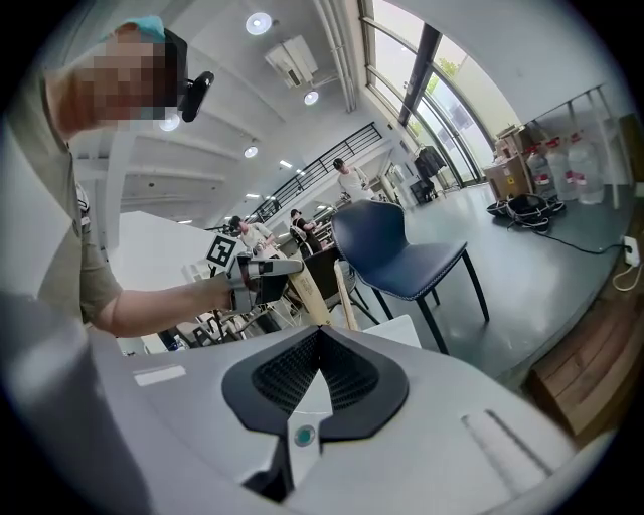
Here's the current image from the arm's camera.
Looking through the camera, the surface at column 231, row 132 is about 4.03 m away.
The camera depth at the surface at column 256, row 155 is 5.11 m.
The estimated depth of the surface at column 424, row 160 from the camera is 3.09 m.
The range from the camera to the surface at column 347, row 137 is 4.90 m.
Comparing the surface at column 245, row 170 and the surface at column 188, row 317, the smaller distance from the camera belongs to the surface at column 188, row 317.
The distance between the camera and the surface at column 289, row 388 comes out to 0.07 m.
